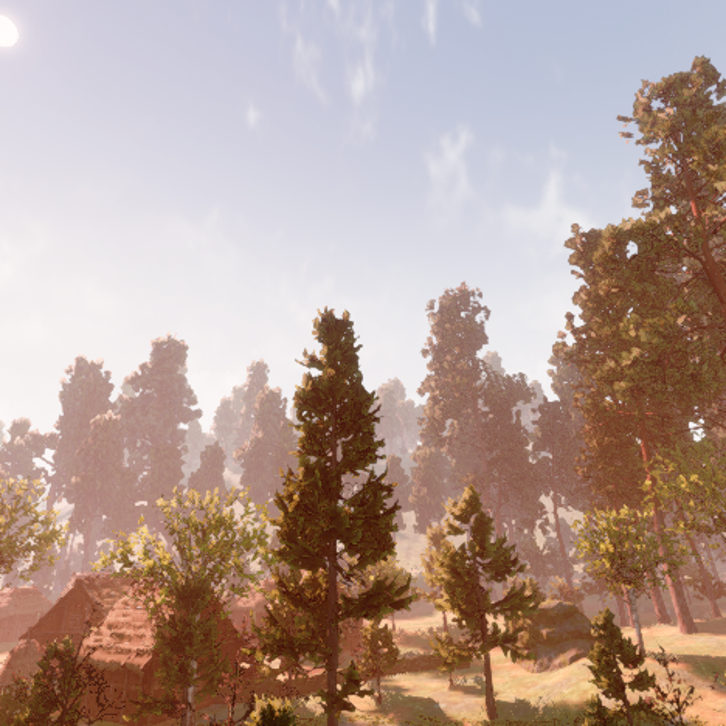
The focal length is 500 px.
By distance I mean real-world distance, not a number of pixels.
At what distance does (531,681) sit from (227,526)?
2615cm

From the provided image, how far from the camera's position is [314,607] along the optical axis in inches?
1034

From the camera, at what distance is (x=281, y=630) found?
977 inches

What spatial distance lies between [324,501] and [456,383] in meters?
54.8

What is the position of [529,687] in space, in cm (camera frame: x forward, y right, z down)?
(3703, 1224, 2385)

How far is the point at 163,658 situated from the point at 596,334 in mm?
47395

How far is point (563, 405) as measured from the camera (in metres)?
76.9

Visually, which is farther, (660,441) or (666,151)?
(660,441)

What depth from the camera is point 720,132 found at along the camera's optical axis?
143 feet

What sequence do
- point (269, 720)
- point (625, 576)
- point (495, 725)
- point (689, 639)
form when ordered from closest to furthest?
point (269, 720), point (495, 725), point (625, 576), point (689, 639)

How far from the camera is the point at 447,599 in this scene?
35877 mm

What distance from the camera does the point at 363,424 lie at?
27372 millimetres

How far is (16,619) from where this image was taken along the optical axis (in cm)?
6817

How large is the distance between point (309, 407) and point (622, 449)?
149 ft

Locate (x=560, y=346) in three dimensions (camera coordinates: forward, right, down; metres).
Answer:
(55.79, 22.23, -1.79)

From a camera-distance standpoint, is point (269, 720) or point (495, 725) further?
point (495, 725)

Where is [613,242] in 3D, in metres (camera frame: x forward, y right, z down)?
(46.77, 23.72, -11.34)

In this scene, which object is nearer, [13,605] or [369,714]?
[369,714]

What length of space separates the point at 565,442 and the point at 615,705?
47.2m

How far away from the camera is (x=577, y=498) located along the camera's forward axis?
71.5 m

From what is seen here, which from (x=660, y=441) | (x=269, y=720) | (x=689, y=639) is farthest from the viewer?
(x=660, y=441)

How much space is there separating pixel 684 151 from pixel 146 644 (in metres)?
63.4

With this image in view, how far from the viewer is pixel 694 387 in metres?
47.6
